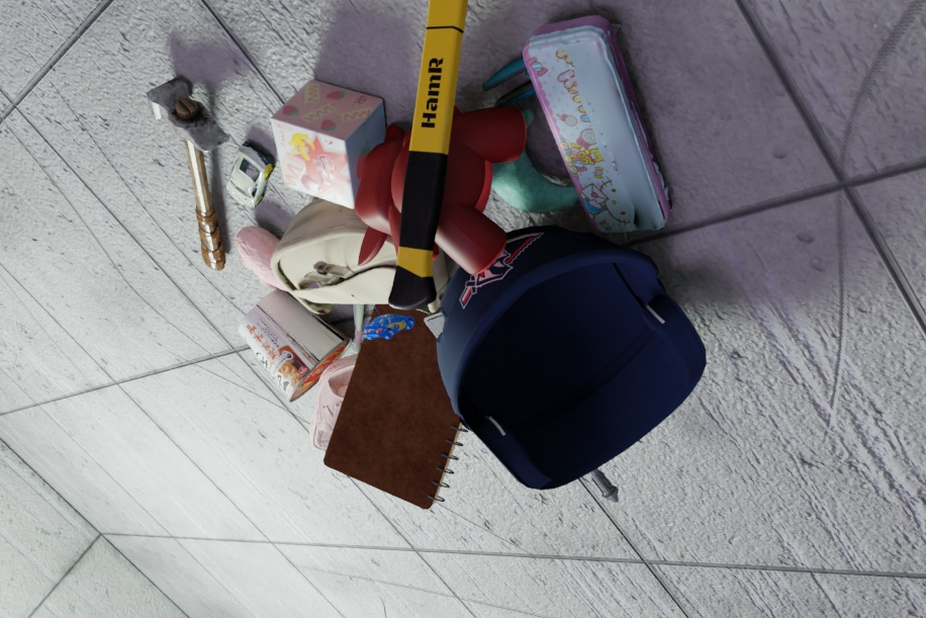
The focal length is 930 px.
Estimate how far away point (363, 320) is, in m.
1.066
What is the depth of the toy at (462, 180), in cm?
88.4
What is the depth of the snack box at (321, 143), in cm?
98.1
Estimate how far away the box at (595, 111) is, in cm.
80.5
